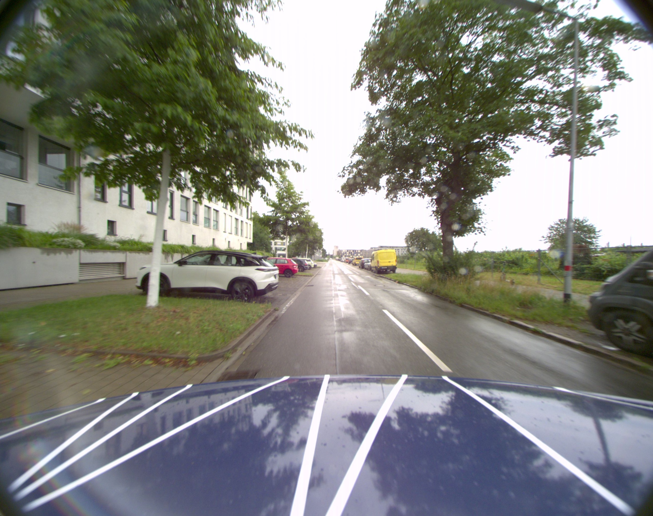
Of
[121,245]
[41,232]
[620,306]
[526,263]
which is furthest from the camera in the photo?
[526,263]

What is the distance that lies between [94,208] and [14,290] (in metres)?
7.17

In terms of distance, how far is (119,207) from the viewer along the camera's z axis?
14.0m

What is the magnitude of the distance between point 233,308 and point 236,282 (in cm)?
87

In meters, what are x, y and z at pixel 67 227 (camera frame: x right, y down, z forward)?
(-11.65, -1.49, 10.27)

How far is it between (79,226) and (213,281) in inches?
410

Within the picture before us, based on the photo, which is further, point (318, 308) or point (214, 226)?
point (214, 226)

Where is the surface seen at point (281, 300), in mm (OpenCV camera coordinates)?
(-1805, 1547, 8933)

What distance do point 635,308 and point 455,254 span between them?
22.2ft

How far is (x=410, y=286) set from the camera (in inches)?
505

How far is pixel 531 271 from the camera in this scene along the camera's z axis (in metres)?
20.5

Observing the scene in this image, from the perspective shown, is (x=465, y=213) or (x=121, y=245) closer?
(x=465, y=213)

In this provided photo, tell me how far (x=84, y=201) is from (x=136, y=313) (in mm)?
11509

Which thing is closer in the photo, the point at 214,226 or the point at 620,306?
the point at 620,306

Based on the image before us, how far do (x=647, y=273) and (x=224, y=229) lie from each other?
30.3 metres

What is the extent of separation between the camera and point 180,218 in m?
19.9

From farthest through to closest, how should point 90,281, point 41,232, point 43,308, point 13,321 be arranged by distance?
point 41,232 > point 90,281 > point 43,308 > point 13,321

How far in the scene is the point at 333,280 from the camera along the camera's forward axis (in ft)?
49.0

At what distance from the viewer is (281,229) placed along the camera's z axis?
19.3 m

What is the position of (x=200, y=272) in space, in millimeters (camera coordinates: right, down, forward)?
(-4015, 394, 7240)

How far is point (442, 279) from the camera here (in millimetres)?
10790

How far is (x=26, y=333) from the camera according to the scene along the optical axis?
3.98 metres

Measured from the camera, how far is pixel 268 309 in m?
6.62
